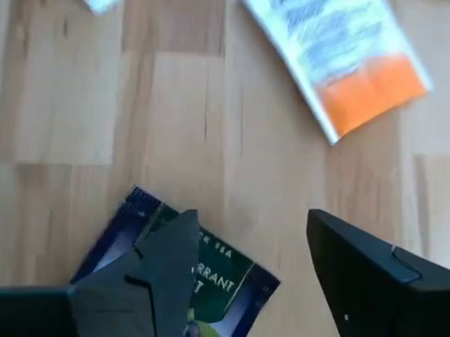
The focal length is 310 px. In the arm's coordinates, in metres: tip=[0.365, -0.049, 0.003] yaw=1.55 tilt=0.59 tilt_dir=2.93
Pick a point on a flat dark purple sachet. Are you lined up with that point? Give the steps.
Flat dark purple sachet: pixel (228, 285)
Where the gripper would land: (251, 223)
Error right in the image ≈ -0.010 m
Error up in the image ≈ -0.023 m
Image right, in the arm's axes = (cos(yaw), sin(yaw)) = (cos(1.55), sin(1.55)) = (0.021, 1.000)
Image up, in the arm's axes = (-sin(yaw), cos(yaw)) = (-1.000, 0.021)
Move = error right × image right + error up × image up = -0.010 × (0.021, 1.000) + (-0.023) × (-1.000, 0.021) = (0.023, -0.010) m
New position = tip + move = (0.365, -0.049) + (0.023, -0.010) = (0.388, -0.059) m
Distance to move = √(0.023² + (-0.010)²) = 0.025 m
Lined up (within 0.02 m)? 0.025 ≥ 0.02, so no
